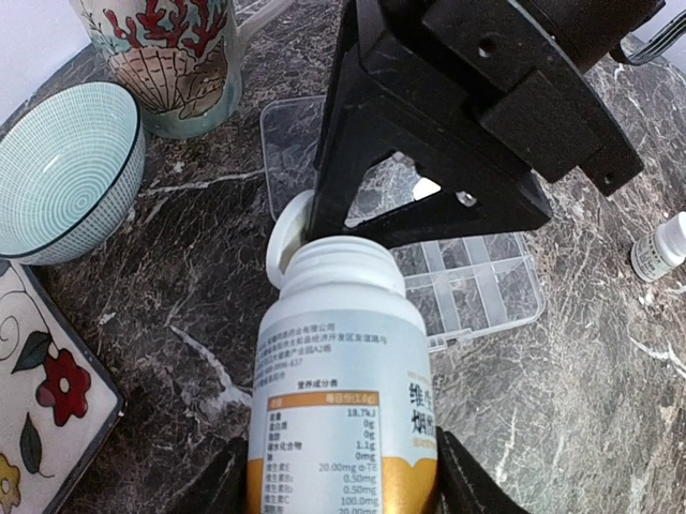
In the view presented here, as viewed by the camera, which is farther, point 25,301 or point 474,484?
point 25,301

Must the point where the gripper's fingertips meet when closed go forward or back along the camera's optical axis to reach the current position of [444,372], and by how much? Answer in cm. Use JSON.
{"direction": "forward", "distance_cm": 7.5}

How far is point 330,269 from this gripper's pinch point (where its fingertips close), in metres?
0.052

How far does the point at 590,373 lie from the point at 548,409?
36 millimetres

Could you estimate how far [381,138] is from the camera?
2.92 inches

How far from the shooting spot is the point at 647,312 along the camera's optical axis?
18.0 cm

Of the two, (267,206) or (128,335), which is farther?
(267,206)

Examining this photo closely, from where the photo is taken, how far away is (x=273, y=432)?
0.072m

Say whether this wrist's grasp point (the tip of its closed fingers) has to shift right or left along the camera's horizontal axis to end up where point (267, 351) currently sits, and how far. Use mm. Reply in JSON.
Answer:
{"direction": "left", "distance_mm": 19}

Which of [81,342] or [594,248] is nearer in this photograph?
[81,342]

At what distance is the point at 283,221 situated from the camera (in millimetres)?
121

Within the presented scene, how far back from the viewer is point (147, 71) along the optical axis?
158mm

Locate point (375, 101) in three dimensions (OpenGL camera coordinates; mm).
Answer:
(8, 30, -64)

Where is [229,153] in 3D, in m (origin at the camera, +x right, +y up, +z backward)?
(-0.064, 0.065, -0.214)

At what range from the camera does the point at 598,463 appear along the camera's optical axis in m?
0.146

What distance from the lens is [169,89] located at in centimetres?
17.5

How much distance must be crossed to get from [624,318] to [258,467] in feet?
0.743

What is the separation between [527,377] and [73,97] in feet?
0.982

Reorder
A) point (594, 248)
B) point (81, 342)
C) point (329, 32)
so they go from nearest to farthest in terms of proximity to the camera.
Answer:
point (81, 342) → point (594, 248) → point (329, 32)

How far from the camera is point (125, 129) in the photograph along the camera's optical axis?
0.174 meters

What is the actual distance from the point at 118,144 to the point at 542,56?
8.52 inches

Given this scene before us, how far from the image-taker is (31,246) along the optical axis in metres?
0.155

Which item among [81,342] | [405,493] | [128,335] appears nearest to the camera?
[405,493]

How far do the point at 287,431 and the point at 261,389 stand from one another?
16 millimetres

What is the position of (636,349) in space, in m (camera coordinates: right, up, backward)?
(0.189, -0.057, -0.171)

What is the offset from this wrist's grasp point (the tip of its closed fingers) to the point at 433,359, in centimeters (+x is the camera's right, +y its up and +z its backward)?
(4.6, 0.5, -7.7)

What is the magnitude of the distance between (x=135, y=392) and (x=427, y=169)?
0.549ft
